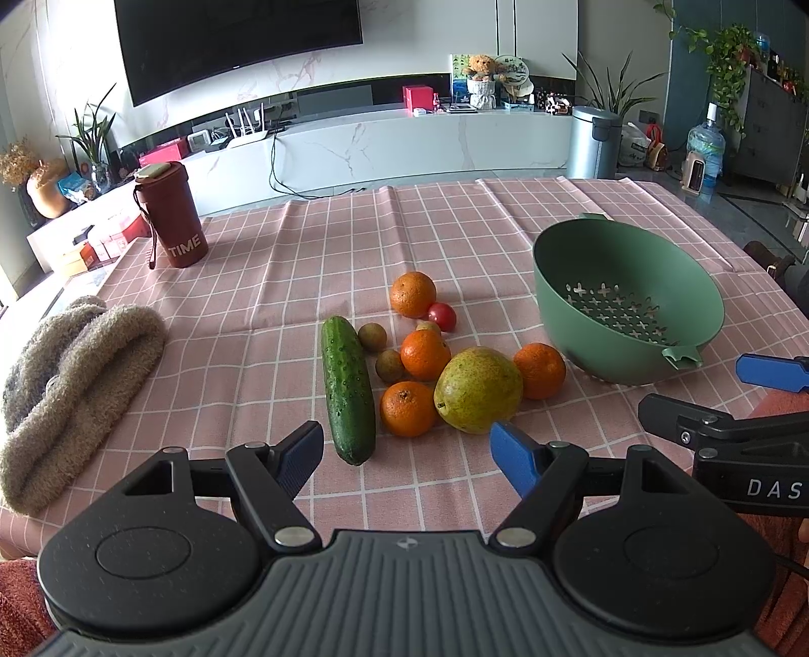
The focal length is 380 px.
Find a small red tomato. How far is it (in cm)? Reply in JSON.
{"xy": [439, 313], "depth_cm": 35.2}
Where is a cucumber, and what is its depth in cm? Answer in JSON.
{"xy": [349, 397], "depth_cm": 27.3}
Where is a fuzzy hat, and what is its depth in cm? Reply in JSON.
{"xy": [88, 359], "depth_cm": 27.8}
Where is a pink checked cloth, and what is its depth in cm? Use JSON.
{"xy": [240, 373], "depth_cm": 34.2}
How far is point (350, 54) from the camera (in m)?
1.437
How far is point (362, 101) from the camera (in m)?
1.668
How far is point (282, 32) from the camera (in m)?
1.220
